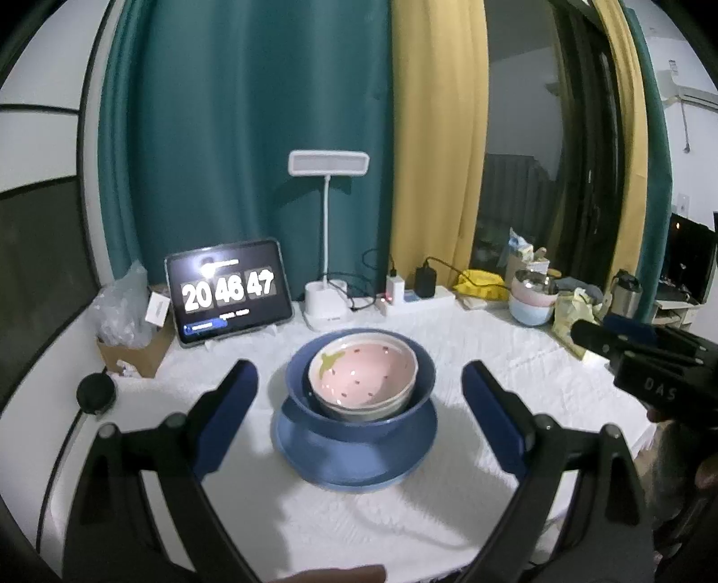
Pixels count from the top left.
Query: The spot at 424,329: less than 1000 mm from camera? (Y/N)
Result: Y
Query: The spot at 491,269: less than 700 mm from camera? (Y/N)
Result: N
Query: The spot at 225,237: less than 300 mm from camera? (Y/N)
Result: N
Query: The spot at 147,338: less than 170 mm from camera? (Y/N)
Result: N
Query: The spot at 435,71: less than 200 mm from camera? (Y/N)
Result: N
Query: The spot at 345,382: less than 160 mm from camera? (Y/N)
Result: N
